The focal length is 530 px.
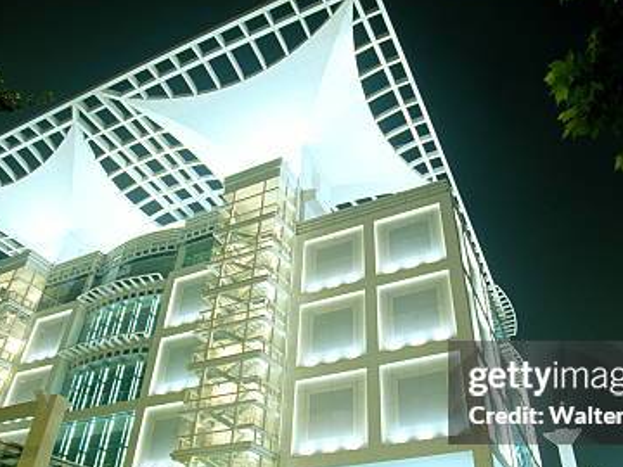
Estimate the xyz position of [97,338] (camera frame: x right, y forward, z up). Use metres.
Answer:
(-13.07, 33.61, -6.54)

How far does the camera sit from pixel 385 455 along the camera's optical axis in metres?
19.9

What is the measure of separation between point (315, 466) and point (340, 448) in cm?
119

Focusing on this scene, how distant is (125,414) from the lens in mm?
28270

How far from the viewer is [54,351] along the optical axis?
34524 millimetres

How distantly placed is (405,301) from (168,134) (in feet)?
68.1

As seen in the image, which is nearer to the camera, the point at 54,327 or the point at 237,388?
the point at 237,388

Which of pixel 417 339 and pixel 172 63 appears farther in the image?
pixel 172 63

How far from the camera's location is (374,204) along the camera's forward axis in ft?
91.2

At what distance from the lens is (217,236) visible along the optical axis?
29.2m

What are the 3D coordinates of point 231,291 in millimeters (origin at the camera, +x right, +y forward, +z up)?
(-3920, 26670, -2933)

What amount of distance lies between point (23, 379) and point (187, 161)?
680 inches

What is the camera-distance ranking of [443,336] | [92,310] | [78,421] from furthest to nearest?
[92,310], [78,421], [443,336]

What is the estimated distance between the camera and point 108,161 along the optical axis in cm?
4336

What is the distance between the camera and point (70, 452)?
28.8 metres

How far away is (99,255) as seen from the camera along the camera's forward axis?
3912 cm

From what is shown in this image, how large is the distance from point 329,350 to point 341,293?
2.85 meters

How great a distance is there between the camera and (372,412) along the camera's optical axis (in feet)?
69.5

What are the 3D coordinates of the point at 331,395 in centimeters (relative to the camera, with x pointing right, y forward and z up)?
(91, 2308, -718)

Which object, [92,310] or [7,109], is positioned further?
[92,310]

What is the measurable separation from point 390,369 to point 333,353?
126 inches

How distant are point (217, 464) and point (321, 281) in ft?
33.1

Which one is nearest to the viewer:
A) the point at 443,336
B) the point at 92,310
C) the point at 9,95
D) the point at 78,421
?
the point at 9,95
